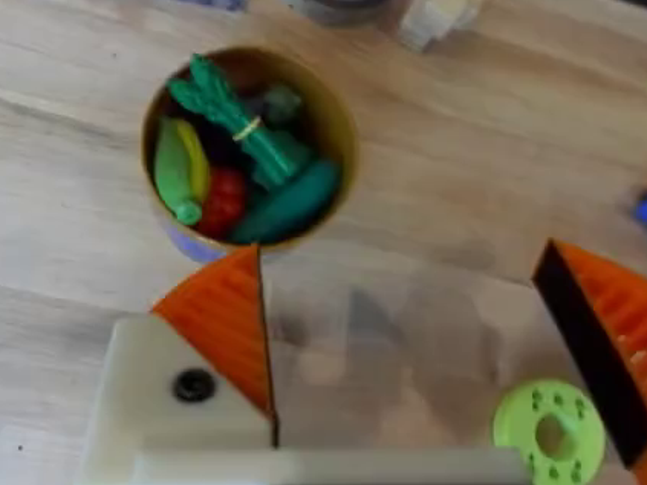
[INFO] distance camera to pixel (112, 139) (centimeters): 44.3
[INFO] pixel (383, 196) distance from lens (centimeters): 49.3
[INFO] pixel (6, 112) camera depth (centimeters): 42.6
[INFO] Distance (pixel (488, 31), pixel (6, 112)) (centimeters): 46.0
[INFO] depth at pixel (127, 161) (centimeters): 44.1
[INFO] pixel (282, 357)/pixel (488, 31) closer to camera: pixel (282, 357)
